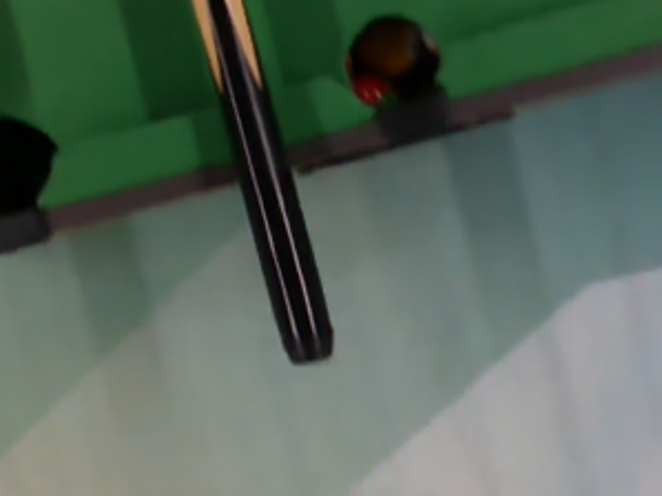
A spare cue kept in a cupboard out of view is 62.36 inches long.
<question>Length of the straight line joining the dark cue stick at (x=260, y=138) and the surface at (x=348, y=486), in centimetres?</question>
<answer>17.5</answer>
<question>How much distance separates the camera from the spot at (x=392, y=63), in centimetres?</question>
<answer>40.2</answer>
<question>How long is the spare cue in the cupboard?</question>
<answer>62.36 inches</answer>
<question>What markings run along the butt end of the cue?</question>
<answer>Thin pale lengthwise streaks</answer>
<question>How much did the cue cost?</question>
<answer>Can't tell from the photo</answer>
<question>Depth reading at the surface at (x=559, y=7), in centimetres?</question>
<answer>37.1</answer>
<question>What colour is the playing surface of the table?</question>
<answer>The playing surface is green.</answer>
<question>Let me know the depth of the dark cue stick at (x=260, y=138). Measure in centimetres.</question>
<answer>34.0</answer>
